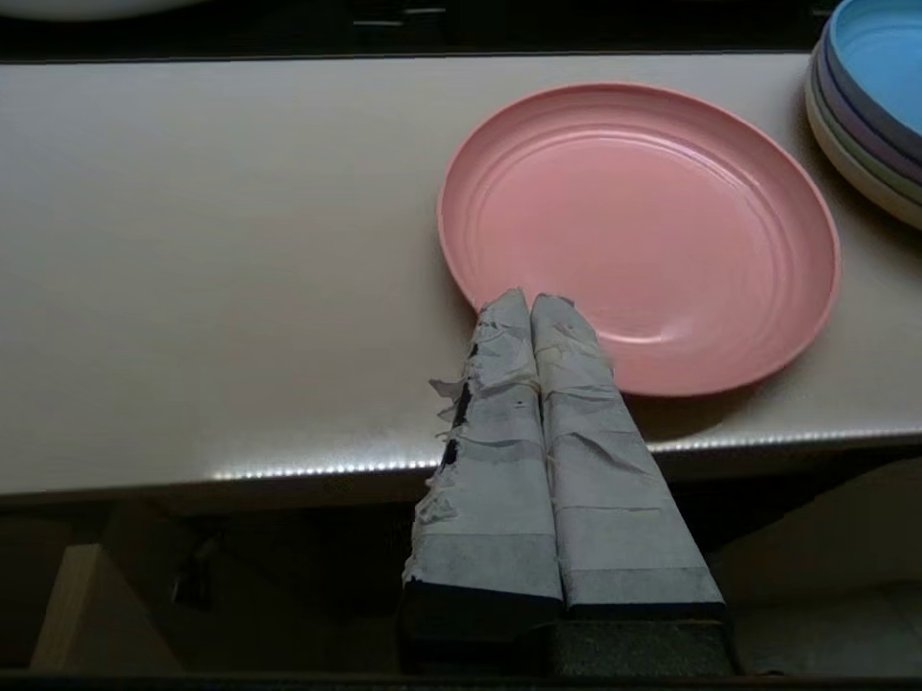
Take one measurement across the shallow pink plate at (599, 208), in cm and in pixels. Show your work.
Actual span: about 19.9 cm
Edges: (469, 136), (819, 331)
Span in the image = sqrt((819 - 469)^2 + (331 - 136)^2) = 401 px
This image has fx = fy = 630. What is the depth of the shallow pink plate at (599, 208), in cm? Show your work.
Depth = focal length * actual span / span in the image = 630 * 19.9 / 401 = 31.3 cm
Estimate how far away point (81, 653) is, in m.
0.272
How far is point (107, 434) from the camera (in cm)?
27.3
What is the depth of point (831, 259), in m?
0.306
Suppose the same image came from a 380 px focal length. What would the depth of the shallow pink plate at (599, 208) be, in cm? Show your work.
Depth = focal length * actual span / span in the image = 380 * 19.9 / 401 = 18.9 cm
